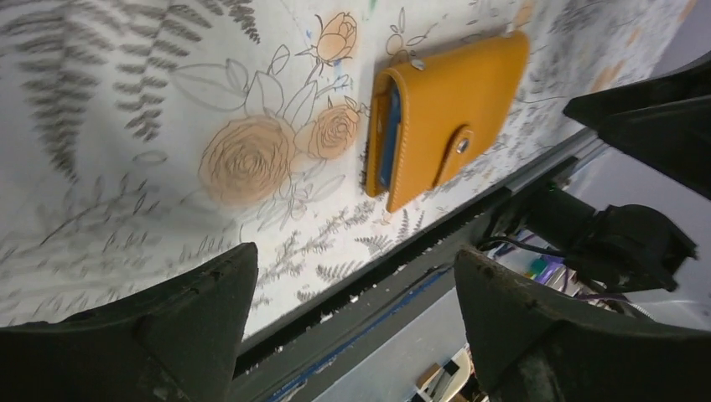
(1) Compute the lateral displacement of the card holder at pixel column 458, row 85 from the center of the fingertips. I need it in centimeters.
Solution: 5.1 cm to the right.
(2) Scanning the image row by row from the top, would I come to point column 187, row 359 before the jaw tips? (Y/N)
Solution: N.
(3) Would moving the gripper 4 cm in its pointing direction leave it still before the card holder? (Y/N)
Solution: Y.
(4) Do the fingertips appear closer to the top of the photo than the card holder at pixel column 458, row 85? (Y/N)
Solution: N.
